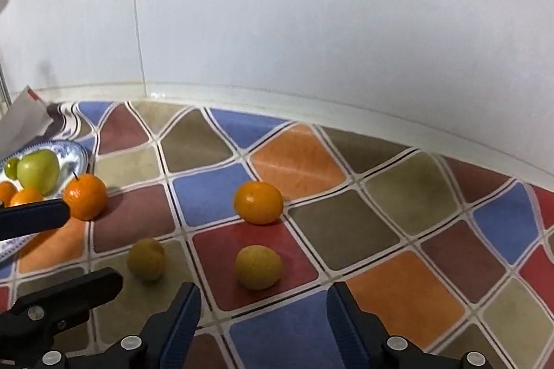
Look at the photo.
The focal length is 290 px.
[request] If I add a logo on one half, which half keeps it off the green apple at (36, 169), right or left?
A. left B. right
[reply] B
[request] To separate the orange at (258, 202) from the green apple by inserting the gripper between them, on which side of the green apple does it enter in the image, right or left?
A. right B. left
[reply] A
